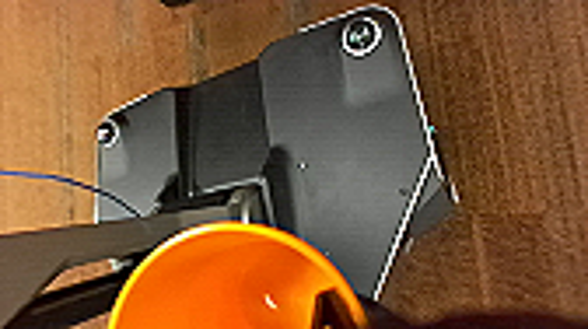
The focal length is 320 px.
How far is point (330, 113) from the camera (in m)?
0.46
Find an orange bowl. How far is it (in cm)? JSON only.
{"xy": [229, 285], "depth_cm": 16.5}
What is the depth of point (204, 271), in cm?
15.6
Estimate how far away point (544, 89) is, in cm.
60.0
